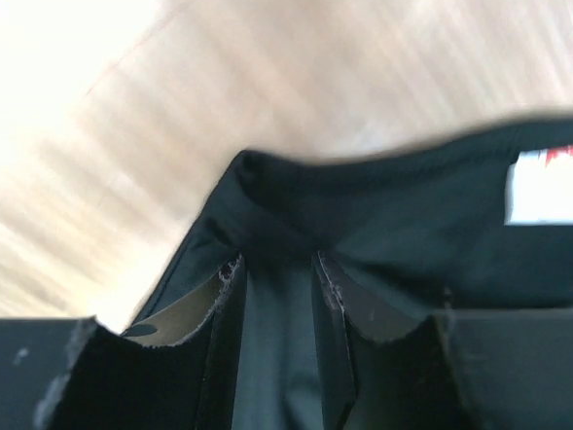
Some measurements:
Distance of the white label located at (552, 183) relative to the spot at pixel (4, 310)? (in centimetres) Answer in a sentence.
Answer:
The estimated distance from the white label located at (552, 183) to the spot at pixel (4, 310) is 22 cm.
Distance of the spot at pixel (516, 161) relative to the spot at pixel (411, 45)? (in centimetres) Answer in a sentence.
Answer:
The estimated distance from the spot at pixel (516, 161) to the spot at pixel (411, 45) is 6 cm.
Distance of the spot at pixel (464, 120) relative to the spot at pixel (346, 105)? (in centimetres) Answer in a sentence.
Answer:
The estimated distance from the spot at pixel (464, 120) to the spot at pixel (346, 105) is 4 cm.
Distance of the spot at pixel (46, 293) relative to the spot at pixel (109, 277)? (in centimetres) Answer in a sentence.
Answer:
The estimated distance from the spot at pixel (46, 293) to the spot at pixel (109, 277) is 3 cm.
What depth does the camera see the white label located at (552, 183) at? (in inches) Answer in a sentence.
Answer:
The camera sees the white label located at (552, 183) at a depth of 5 in.
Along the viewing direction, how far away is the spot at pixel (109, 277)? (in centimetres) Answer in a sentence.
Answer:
The camera sees the spot at pixel (109, 277) at a depth of 15 cm.
